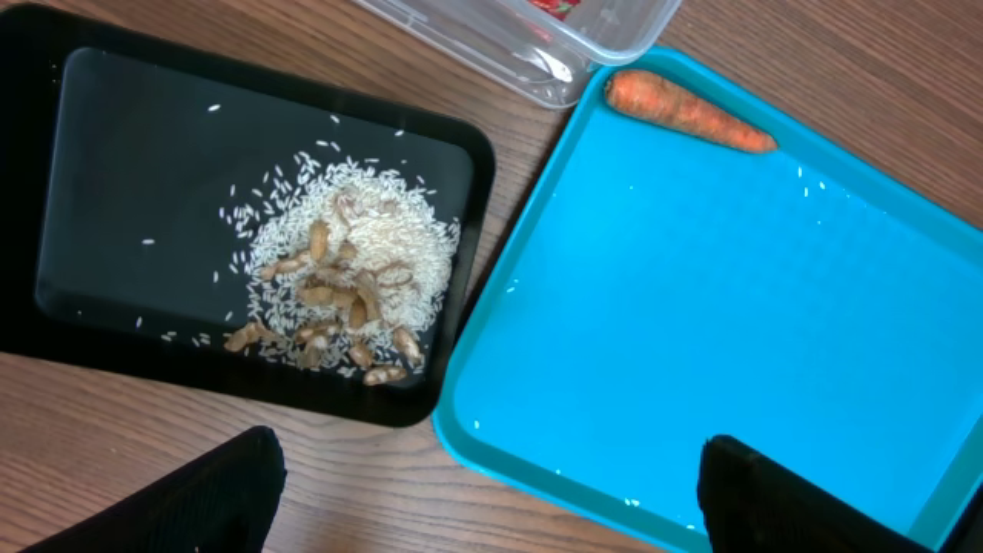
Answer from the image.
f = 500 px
the on-screen vertical direction for getting the carrot to the black tray at (92, 231) is down
Since the carrot won't move, the black tray at (92, 231) must go to the right in the image to meet it.
